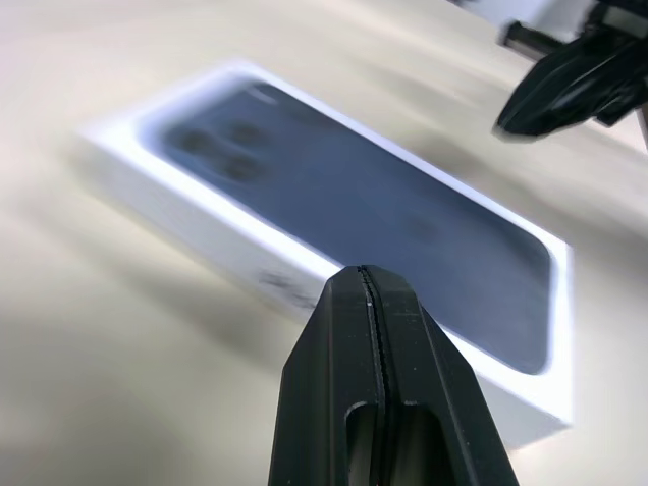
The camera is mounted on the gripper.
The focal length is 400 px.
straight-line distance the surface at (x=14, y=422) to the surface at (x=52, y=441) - 0.4 inches.
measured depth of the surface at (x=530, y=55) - 8.3 inches.
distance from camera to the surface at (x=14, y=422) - 3.7 inches.
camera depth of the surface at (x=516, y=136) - 6.5 inches.
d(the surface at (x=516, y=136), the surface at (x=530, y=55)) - 3.1 inches.
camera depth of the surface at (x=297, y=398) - 2.4 inches.
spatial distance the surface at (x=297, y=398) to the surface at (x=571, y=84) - 6.9 inches.
